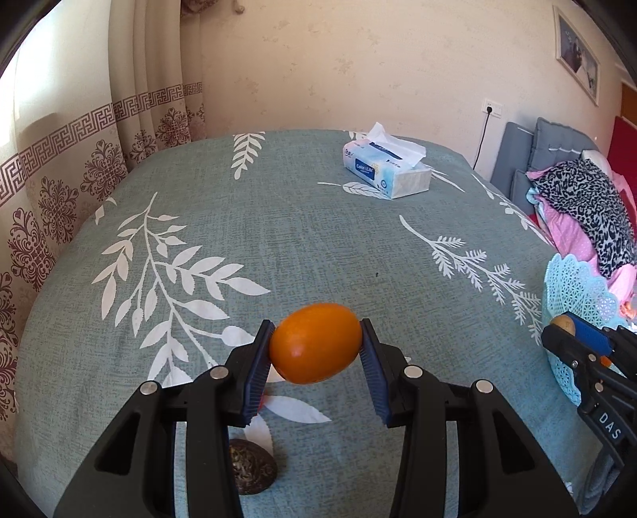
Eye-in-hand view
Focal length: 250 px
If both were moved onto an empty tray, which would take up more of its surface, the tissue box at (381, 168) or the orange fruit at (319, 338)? the tissue box
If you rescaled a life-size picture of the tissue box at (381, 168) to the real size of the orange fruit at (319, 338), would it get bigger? no
